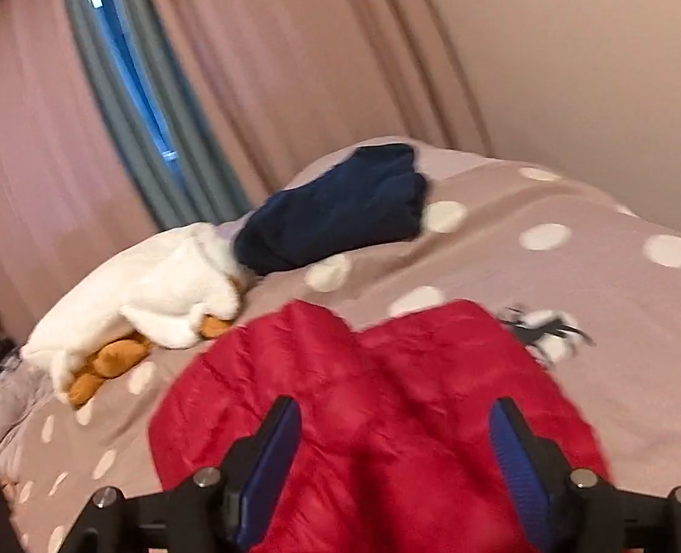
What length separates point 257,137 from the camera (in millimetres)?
1245

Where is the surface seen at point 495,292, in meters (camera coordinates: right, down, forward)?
(0.180, 0.017, 0.409)

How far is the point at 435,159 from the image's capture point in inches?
32.11

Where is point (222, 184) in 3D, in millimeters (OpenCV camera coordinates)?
(-430, -334, 1275)

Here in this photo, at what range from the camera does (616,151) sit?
0.744 m

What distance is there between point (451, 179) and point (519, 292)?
0.312m

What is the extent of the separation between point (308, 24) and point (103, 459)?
1.377 metres

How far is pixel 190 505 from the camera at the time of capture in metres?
0.062

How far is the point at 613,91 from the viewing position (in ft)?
2.123

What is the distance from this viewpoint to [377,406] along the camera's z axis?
166 millimetres

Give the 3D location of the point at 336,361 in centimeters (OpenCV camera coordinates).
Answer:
(-0.2, 4.4, 19.2)

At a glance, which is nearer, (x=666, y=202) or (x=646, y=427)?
(x=646, y=427)

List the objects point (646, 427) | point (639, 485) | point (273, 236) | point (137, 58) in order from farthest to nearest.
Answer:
point (137, 58), point (273, 236), point (646, 427), point (639, 485)

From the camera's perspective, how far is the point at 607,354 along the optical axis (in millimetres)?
257

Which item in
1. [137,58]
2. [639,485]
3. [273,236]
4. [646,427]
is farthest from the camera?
[137,58]

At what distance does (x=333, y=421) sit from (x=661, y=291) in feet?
1.125

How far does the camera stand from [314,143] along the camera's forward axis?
1.284 meters

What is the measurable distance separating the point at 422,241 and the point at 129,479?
58.3cm

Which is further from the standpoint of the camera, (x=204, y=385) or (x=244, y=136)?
(x=244, y=136)

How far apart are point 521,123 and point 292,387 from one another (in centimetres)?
124.8

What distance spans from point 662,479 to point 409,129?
54.21 inches

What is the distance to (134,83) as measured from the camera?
1.072 metres

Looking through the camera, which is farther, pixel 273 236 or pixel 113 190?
pixel 113 190
